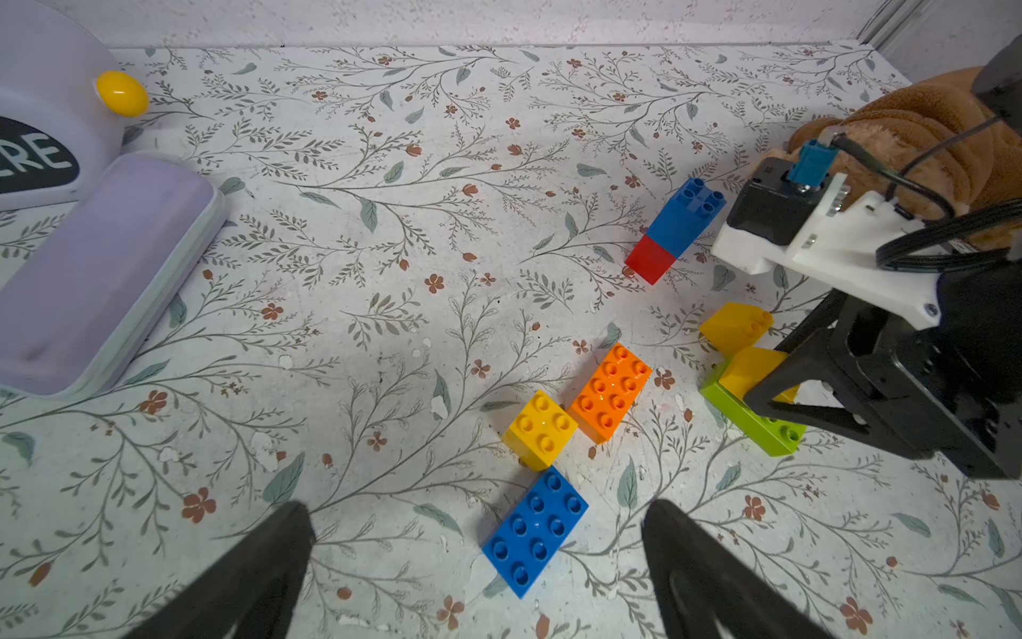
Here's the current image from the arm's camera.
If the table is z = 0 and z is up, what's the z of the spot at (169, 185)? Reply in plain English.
It's 4.3 centimeters up.
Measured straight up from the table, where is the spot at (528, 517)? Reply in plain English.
Its height is 1.7 centimeters.
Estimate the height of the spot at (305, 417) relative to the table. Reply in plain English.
Its height is 0.0 centimeters.
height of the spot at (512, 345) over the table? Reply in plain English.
Its height is 0.0 centimeters.
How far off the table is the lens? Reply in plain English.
It's 25.6 centimeters up.
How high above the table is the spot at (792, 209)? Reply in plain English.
It's 13.3 centimeters up.
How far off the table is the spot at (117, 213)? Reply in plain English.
Its height is 4.5 centimeters.
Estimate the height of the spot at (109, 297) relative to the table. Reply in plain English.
Its height is 4.0 centimeters.
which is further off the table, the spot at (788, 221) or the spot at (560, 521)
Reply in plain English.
The spot at (788, 221) is higher.
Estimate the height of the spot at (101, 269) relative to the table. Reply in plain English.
It's 4.3 centimeters up.
